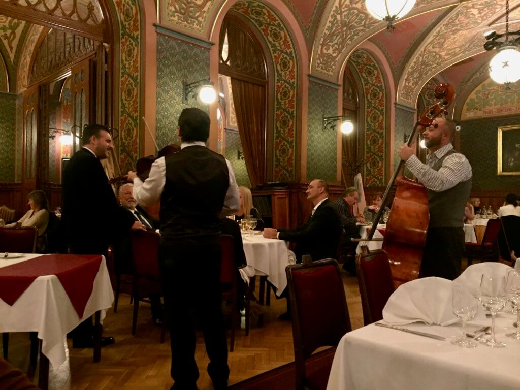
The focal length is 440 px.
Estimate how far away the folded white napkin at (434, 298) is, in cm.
141.0
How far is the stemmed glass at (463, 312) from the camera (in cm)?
132.8
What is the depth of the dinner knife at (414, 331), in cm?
131.0
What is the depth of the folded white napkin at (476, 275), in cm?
183.8
